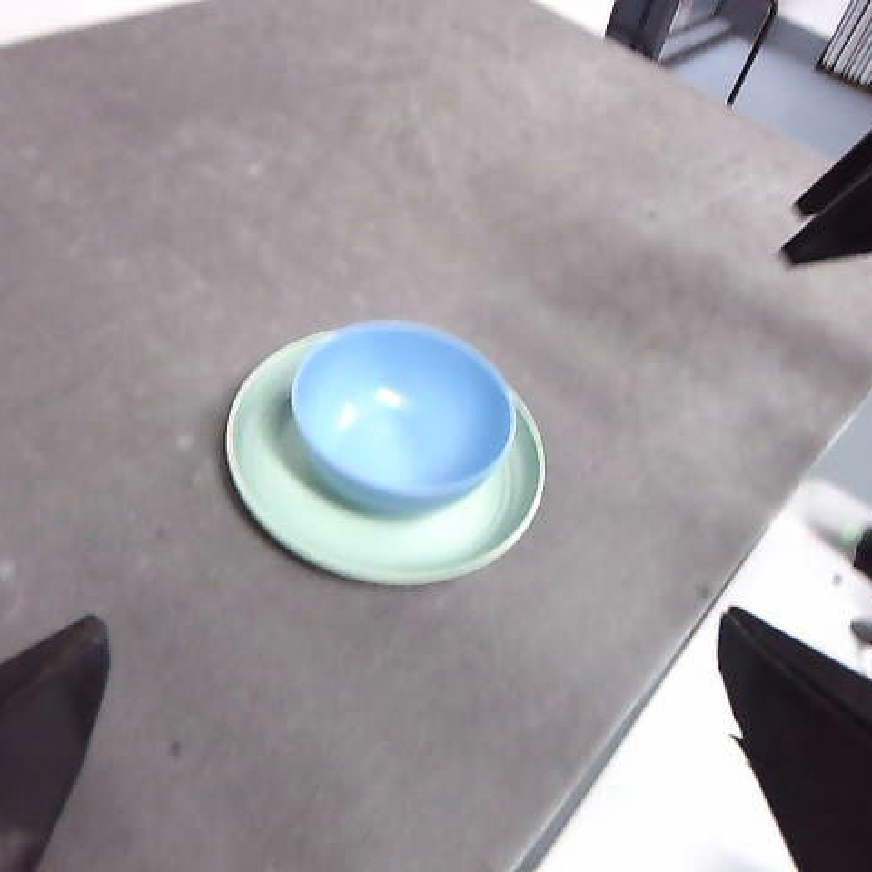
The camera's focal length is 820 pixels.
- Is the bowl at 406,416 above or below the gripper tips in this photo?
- above
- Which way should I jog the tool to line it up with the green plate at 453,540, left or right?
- right
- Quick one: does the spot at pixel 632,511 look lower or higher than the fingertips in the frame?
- higher
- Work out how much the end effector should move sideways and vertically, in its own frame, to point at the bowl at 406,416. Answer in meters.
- left by 0.009 m and down by 0.109 m
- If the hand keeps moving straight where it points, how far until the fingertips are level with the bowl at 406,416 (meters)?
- about 0.414 m
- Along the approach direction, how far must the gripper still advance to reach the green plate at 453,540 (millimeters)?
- about 337 mm
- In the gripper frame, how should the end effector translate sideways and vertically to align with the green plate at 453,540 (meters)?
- right by 0.020 m and down by 0.161 m
